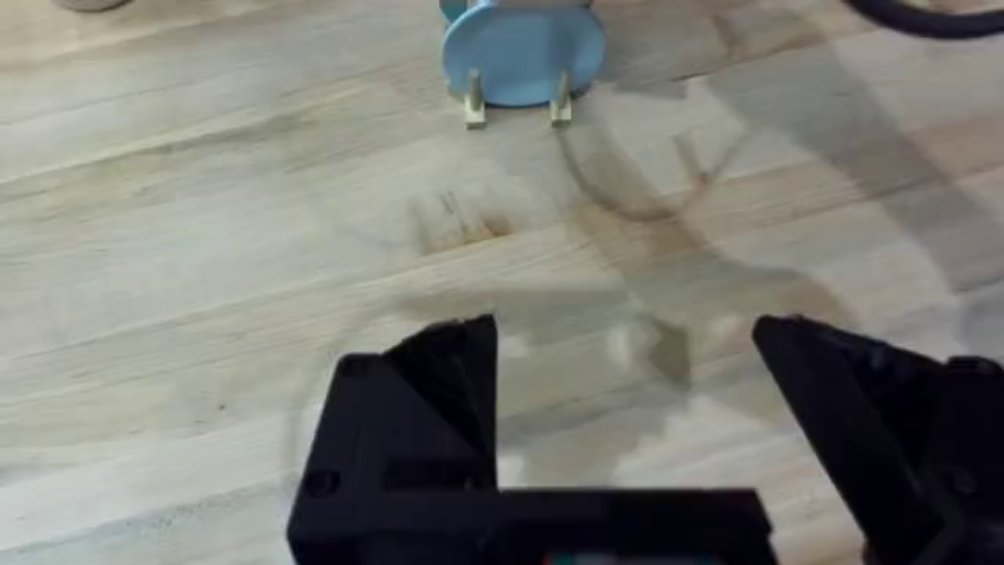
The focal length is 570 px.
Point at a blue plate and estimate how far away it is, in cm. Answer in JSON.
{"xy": [524, 44], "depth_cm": 39.0}
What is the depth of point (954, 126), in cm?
46.9
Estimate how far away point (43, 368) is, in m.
0.439
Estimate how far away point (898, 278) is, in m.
0.458
